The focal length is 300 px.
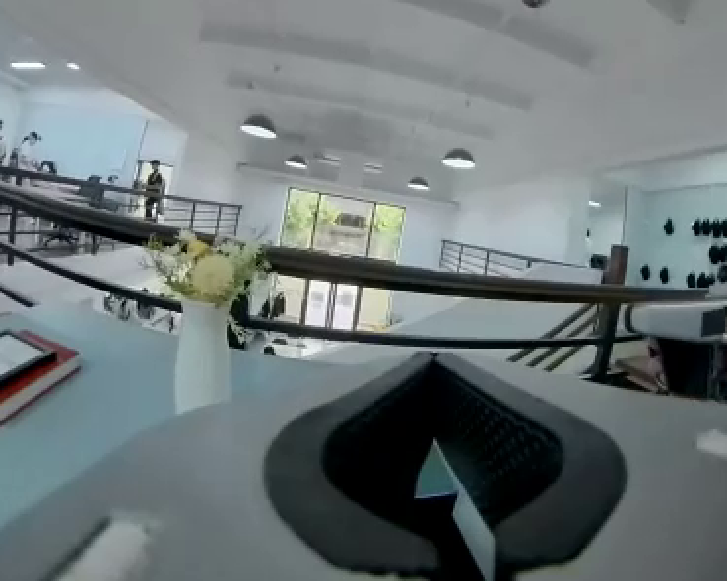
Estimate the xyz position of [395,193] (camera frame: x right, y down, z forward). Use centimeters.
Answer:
(65.1, -208.6, 621.3)

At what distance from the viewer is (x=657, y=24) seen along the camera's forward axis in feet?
4.018

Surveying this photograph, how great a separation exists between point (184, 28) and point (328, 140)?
3.595 m

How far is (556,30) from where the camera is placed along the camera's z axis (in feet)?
6.548

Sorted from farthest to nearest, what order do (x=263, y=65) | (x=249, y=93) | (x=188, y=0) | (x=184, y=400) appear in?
(x=249, y=93)
(x=263, y=65)
(x=188, y=0)
(x=184, y=400)

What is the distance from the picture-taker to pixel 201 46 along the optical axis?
3629 millimetres

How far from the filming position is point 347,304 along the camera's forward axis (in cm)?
807.5

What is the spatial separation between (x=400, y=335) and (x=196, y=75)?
18.294 feet

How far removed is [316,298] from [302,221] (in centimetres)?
243.3

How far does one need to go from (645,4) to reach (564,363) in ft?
12.520

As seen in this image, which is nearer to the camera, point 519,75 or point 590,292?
point 590,292

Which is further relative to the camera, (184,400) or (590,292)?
(590,292)

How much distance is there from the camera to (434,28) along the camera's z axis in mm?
2649

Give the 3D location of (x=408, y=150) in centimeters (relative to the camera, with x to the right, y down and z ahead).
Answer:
(93.2, -305.1, 596.7)

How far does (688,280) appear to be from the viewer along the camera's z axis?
9.120 feet

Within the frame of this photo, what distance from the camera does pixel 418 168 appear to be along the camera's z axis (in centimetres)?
604.8

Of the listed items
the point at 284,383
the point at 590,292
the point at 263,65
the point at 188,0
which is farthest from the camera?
the point at 263,65

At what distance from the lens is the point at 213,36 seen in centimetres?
337.1

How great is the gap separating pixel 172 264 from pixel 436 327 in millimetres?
2285

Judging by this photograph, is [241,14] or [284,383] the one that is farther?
[241,14]

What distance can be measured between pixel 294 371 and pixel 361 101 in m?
5.456

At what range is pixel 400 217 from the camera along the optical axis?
20.294 feet

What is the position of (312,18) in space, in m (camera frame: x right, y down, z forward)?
(-0.881, -3.529, 2.966)
